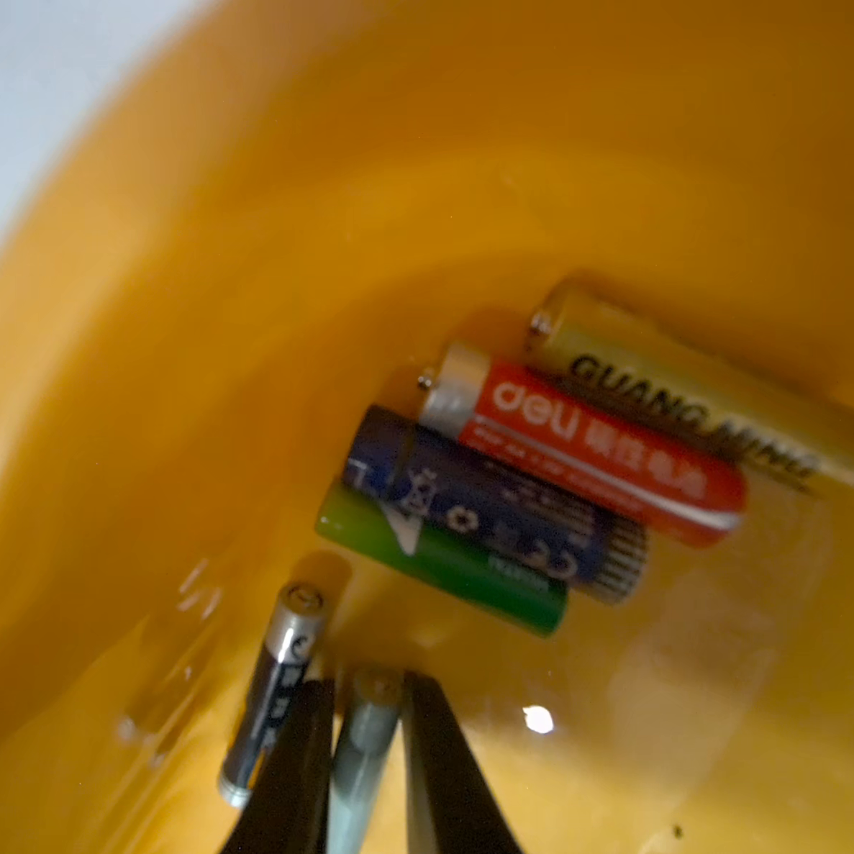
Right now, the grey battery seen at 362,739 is 6 mm from the gripper tips.
